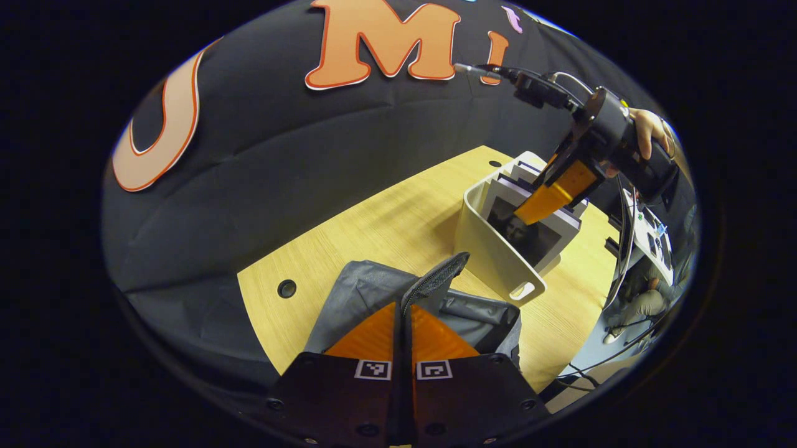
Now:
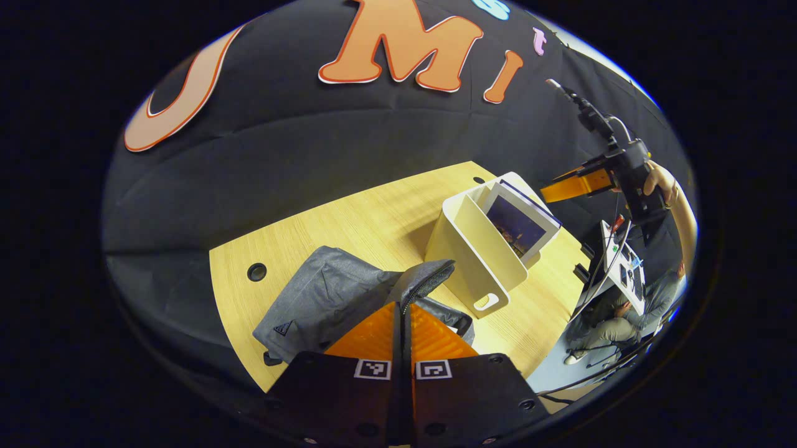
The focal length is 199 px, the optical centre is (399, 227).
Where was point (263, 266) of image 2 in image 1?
[292, 282]
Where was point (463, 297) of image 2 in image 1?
[498, 288]
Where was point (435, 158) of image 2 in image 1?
[446, 148]
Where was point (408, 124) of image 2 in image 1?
[411, 118]
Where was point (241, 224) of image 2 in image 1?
[263, 243]
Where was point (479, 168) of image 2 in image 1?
[493, 151]
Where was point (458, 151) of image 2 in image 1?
[468, 138]
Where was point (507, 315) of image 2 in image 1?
[545, 302]
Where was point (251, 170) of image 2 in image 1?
[262, 189]
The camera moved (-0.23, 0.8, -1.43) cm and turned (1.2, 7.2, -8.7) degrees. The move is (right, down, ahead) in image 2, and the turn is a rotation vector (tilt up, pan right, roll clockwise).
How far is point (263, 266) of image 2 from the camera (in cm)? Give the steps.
In image 1: (292, 282)
Lens distortion: too large to triangulate
Estimated depth ≈ 42.4 cm
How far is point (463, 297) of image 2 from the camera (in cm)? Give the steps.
In image 1: (498, 288)
Lens distortion: too large to triangulate
Estimated depth ≈ 42.7 cm
